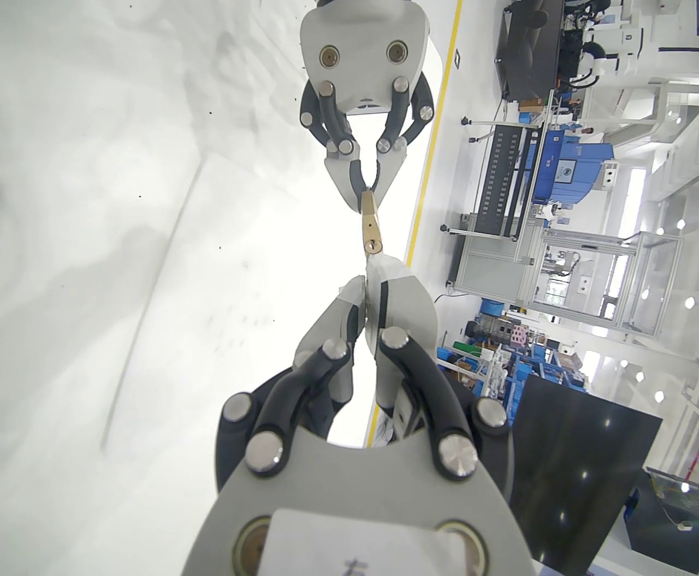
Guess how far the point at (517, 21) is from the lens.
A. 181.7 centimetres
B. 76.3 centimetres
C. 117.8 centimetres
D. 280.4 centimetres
D
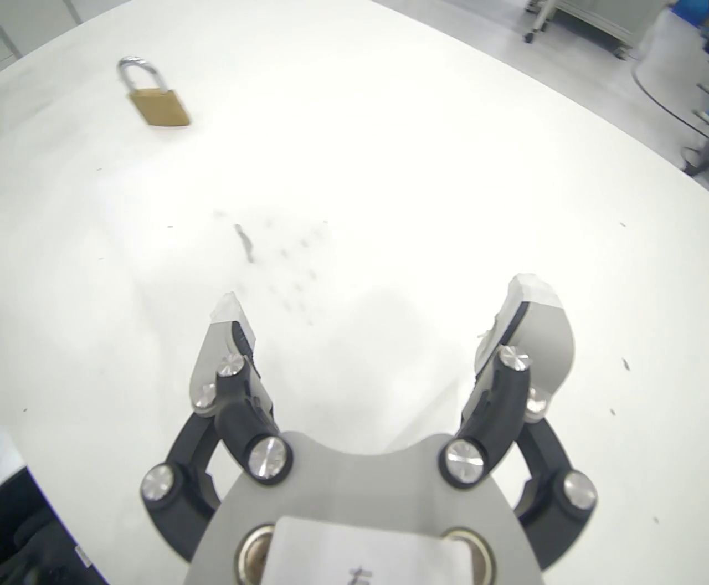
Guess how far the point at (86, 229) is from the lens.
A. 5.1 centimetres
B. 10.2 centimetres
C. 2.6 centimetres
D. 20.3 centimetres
D
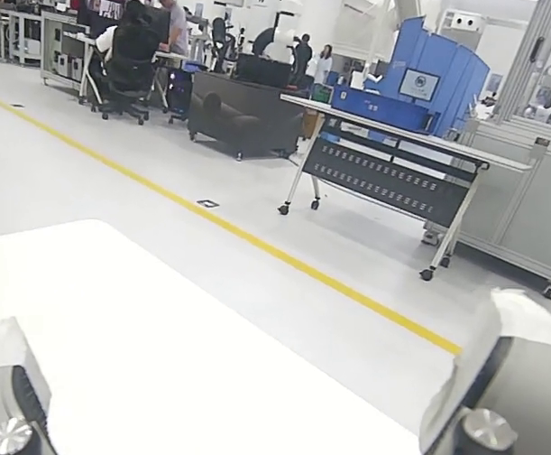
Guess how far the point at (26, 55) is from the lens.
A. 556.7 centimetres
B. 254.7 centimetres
A
